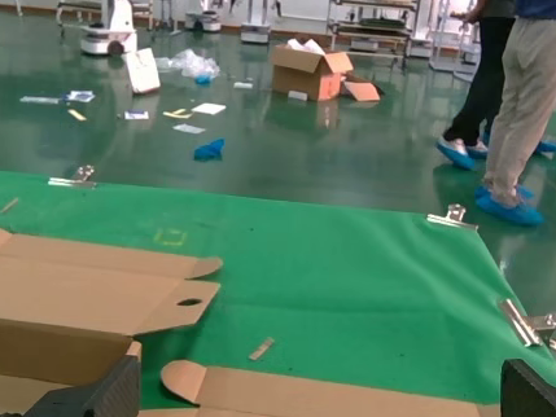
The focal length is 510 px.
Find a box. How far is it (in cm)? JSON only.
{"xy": [301, 71], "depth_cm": 438.4}
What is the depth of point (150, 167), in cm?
280.3
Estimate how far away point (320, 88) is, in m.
4.372
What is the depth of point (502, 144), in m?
2.464
